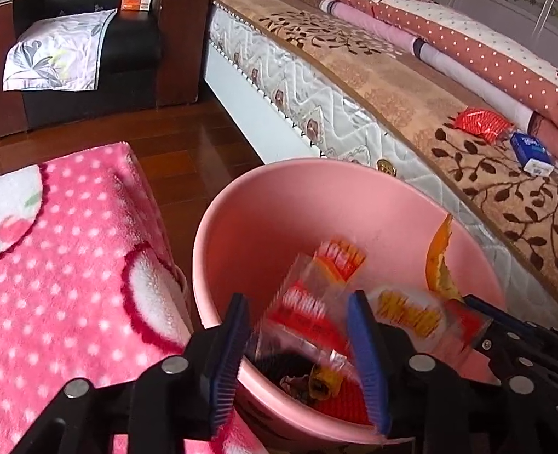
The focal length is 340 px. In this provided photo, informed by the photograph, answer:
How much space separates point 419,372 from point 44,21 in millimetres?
1547

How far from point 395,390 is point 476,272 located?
210 millimetres

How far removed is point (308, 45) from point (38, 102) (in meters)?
0.990

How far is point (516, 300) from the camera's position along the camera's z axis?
37.1 centimetres

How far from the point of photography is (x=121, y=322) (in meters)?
0.181

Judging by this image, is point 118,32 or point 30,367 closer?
point 30,367

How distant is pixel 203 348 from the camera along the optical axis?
8.6 cm

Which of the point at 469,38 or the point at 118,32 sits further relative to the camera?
the point at 118,32

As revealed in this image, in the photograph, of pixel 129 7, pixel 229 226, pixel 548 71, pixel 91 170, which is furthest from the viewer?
pixel 129 7

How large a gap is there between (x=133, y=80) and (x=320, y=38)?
0.763 m

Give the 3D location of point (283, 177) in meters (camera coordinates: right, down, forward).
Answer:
(0.003, -0.039, 0.265)

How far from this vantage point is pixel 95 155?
0.877 ft

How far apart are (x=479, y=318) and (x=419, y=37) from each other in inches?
29.56

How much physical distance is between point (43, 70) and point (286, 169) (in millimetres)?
1113

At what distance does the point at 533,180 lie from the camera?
38.7cm

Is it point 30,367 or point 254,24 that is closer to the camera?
point 30,367

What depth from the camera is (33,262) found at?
19.6cm

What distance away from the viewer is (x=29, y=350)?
15.7 cm

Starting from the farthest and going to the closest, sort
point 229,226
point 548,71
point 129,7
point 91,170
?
1. point 129,7
2. point 548,71
3. point 91,170
4. point 229,226

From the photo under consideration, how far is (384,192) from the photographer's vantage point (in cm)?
29.1

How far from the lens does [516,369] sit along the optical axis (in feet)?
0.329

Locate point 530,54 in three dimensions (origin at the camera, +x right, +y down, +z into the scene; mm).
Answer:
(482, -334, 454)

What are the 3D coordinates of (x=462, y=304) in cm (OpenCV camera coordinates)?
(9.9, 4.3, 16.1)
